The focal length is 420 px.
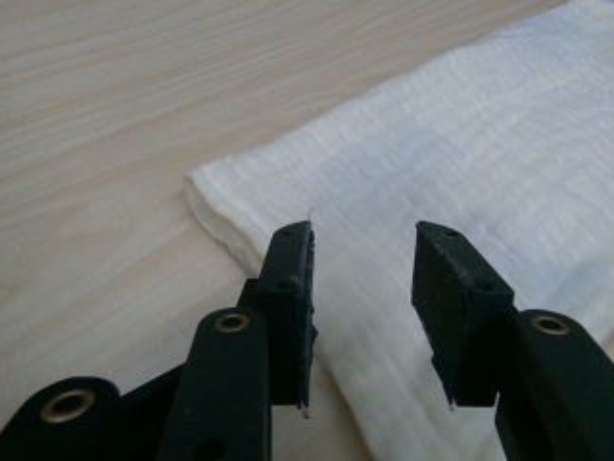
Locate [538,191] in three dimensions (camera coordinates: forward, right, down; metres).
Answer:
(0.182, 0.104, -0.018)

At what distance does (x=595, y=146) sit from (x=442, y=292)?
0.172m

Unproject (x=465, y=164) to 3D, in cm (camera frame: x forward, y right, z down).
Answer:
(18.9, 7.3, -3.1)

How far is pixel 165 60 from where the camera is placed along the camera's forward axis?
22.3 centimetres

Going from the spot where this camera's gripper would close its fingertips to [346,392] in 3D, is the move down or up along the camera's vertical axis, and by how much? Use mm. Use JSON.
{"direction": "down", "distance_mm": 44}

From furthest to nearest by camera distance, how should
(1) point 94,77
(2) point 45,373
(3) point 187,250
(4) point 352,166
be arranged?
(1) point 94,77
(4) point 352,166
(3) point 187,250
(2) point 45,373

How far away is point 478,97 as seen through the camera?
0.216m

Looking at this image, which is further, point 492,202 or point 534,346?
point 492,202

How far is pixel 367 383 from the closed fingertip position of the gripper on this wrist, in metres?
0.048

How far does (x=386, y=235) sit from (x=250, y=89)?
10.6cm

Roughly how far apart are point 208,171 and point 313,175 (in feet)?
0.148

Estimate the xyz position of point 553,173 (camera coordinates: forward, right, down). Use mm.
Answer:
(188, 115, -26)

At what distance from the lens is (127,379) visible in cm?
13.4

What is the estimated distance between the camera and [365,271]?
6.19 inches

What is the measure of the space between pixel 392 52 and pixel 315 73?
5.0cm

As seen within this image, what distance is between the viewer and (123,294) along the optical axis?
14.9 cm

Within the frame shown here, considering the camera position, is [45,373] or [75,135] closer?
[45,373]

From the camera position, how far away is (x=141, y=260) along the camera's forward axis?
0.157 meters

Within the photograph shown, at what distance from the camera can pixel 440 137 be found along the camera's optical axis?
0.651ft

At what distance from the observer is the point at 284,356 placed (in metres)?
0.077

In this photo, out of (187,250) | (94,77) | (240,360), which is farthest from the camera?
(94,77)

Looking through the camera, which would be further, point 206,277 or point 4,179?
point 4,179

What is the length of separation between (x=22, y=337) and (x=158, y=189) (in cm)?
7.0

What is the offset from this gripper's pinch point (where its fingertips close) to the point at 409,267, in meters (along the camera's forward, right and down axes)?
(0.046, 0.024, 0.007)

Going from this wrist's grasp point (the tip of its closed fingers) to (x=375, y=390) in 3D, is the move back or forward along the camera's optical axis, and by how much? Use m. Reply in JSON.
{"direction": "forward", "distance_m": 0.021}

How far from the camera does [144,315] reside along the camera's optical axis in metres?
0.145

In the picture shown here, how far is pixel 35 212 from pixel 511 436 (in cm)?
17.7
